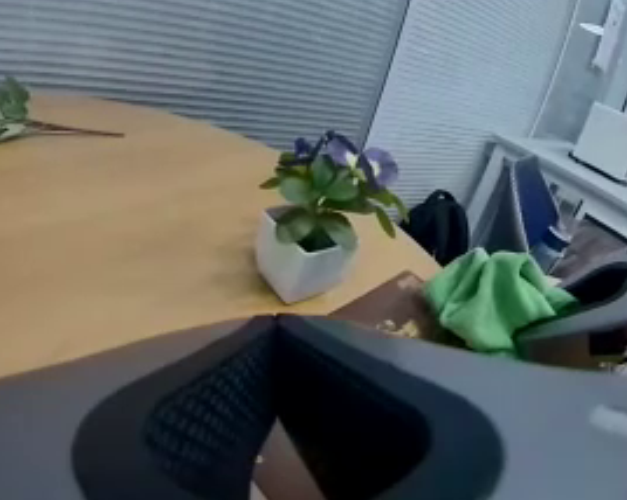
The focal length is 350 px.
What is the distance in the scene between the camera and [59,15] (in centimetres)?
45.9

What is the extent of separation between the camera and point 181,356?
0.295ft

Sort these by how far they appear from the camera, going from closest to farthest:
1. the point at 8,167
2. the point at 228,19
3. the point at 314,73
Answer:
the point at 8,167, the point at 228,19, the point at 314,73

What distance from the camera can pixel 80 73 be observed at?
54.9 centimetres

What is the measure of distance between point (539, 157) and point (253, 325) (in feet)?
4.928

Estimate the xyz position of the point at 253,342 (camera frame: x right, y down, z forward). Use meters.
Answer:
(-0.017, 0.027, 0.103)

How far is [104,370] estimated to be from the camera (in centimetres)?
7.9

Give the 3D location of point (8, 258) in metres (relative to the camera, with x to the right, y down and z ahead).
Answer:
(-0.249, 0.022, 0.239)

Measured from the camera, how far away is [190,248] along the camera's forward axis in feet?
1.088

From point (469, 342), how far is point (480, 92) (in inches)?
49.98

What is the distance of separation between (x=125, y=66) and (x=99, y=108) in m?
0.131

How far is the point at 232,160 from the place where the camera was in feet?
1.710

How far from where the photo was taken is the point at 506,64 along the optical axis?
119.4 centimetres

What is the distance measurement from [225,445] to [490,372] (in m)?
0.067

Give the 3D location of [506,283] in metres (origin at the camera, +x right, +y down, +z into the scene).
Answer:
(0.136, 0.029, 0.244)

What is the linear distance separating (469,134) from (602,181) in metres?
0.604

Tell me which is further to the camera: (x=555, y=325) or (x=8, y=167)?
(x=8, y=167)

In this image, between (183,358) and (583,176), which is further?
(583,176)

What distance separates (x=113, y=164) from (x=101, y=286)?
0.218m

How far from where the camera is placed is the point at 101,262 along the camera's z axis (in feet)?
0.912

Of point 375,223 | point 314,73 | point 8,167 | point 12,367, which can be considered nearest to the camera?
point 12,367

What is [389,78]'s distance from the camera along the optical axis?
3.083 feet

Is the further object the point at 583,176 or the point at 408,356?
the point at 583,176
